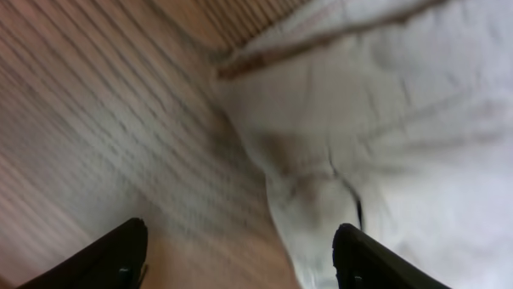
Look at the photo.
tool tip to the cloth at (x=380, y=114), distance please
Measure in centimetres.
8.6
